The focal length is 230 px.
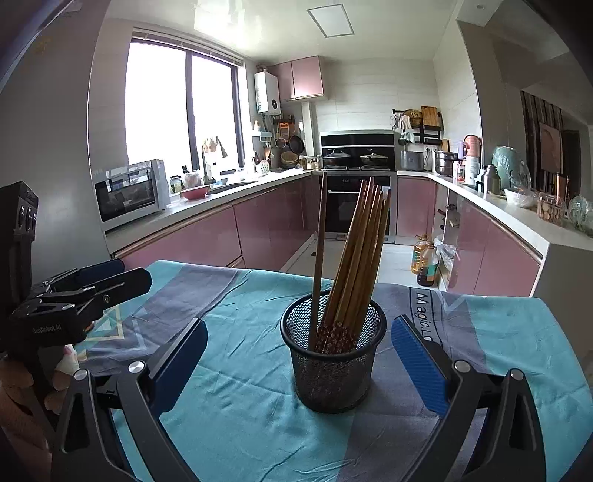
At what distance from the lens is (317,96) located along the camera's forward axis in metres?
2.149

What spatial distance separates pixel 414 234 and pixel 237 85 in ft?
8.129

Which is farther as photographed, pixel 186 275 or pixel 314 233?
pixel 314 233

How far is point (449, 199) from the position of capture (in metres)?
1.297

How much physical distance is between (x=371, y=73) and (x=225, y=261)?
2.669 metres

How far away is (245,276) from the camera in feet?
1.395

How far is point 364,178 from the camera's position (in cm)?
210.4

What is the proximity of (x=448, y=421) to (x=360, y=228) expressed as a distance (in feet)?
0.582

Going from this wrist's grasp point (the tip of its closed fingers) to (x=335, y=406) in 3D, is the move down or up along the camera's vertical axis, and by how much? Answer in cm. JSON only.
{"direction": "down", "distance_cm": 10.3}

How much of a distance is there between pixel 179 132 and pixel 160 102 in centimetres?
31.6

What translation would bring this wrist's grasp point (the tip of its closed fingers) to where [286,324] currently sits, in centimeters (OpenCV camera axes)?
(-1.1, 2.0, 5.5)

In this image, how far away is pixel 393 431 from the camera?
14.8 centimetres

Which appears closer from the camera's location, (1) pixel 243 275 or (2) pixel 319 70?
(1) pixel 243 275

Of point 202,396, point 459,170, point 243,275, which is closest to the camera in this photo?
point 202,396

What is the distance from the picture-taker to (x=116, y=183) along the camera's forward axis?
0.667 metres

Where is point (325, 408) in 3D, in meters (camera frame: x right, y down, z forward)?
(0.026, 0.142, 0.179)

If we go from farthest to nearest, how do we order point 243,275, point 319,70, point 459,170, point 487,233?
point 319,70, point 459,170, point 487,233, point 243,275

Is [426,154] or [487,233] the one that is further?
[426,154]

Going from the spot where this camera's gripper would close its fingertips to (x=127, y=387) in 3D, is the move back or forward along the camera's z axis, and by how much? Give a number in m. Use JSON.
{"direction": "back", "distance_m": 0.079}

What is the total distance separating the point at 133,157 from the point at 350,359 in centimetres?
159.0

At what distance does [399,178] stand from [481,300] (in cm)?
198.6

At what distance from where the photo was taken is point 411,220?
2088 mm

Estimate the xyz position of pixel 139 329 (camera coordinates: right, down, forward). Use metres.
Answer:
(-0.267, 0.122, 0.302)

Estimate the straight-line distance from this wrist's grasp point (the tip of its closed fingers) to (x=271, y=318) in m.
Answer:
0.209

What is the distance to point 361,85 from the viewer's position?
2.076 metres

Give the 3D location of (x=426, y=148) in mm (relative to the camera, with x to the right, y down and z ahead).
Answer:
(1479, -1252, 2105)

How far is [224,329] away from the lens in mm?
308
